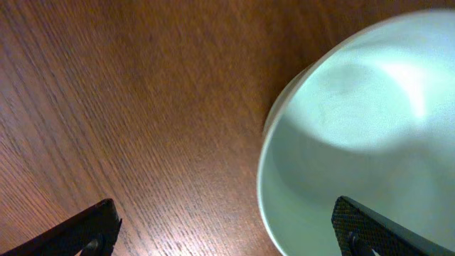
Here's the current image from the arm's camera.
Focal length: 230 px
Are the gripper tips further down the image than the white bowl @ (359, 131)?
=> Yes
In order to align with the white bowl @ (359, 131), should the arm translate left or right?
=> Right
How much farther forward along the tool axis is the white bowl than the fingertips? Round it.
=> ~2 in
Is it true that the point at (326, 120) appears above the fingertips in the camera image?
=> Yes
